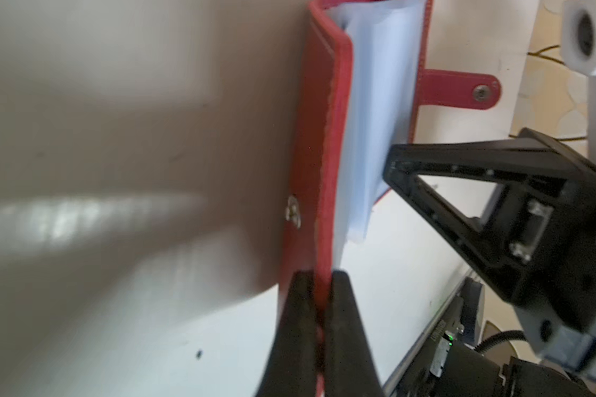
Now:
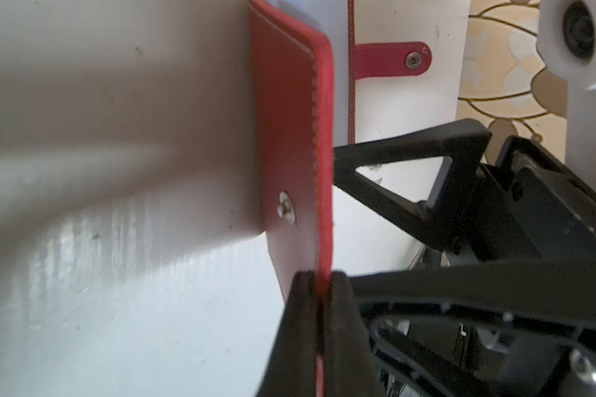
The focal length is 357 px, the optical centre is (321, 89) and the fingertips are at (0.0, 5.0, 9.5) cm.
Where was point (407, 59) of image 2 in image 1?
[474, 91]
